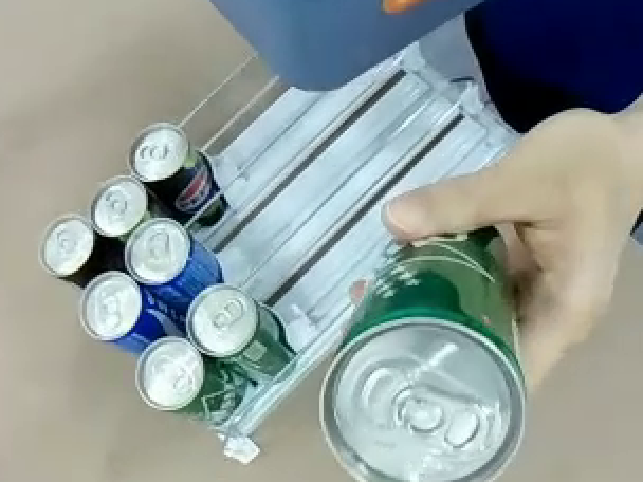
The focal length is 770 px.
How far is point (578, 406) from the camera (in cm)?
61.5
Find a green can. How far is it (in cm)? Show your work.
Pixel: (187, 381)
Endpoints: (175, 410), (202, 355)
Size in the image = sqrt((202 - 175)**2 + (410 - 355)**2) = 61 px
True size ~ 4.3 cm
Depth = focal length * true size / size in the image = 770 * 4.3 / 61 = 54.3 cm
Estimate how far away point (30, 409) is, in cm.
68.6
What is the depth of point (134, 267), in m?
0.551
